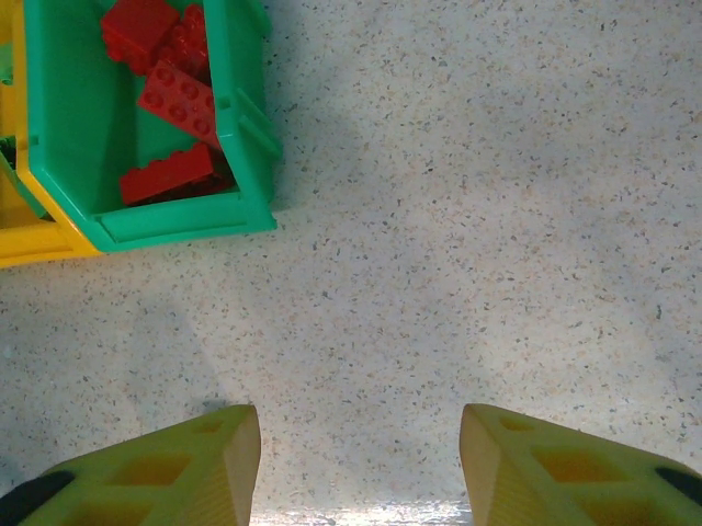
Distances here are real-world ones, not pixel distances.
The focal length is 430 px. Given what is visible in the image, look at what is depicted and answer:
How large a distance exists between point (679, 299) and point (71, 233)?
358 millimetres

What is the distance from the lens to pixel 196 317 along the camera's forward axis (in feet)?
0.96

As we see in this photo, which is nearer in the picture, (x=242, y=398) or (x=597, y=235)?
(x=597, y=235)

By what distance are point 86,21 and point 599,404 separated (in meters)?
0.38

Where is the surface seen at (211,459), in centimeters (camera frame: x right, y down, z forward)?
(-2.2, 3.0, 6.6)

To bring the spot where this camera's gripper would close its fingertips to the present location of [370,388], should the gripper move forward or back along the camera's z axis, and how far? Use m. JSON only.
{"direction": "forward", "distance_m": 0.173}

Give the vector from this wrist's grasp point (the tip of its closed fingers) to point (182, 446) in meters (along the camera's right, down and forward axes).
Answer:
(-0.030, -0.005, -0.022)

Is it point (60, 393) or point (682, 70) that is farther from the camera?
point (60, 393)

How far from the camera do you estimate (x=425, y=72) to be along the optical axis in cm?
27.4

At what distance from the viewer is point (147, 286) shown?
0.995 feet

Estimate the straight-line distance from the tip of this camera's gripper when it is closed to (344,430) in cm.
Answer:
18.7

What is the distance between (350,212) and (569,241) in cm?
13.3

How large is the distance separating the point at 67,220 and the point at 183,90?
0.343ft

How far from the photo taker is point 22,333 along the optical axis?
1.058ft

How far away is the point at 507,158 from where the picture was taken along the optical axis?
0.26 metres

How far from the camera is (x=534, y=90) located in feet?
0.85

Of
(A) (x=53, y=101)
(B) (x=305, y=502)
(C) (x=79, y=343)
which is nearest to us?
(A) (x=53, y=101)

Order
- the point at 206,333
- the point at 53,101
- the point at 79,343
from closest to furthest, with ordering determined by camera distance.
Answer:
1. the point at 53,101
2. the point at 206,333
3. the point at 79,343

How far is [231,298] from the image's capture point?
0.29 metres

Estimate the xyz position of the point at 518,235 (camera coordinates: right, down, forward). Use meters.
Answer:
(0.099, -0.019, 0.255)

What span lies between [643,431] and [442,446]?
4.32 inches

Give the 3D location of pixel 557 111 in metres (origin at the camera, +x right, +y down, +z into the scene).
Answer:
(0.123, -0.094, 0.255)

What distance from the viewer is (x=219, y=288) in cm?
29.2

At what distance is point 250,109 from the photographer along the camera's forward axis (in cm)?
22.9

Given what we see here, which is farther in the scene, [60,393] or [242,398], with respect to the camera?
[60,393]

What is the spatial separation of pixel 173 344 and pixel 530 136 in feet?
0.88

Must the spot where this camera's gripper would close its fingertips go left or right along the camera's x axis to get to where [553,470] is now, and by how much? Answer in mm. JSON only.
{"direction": "right", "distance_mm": 32}
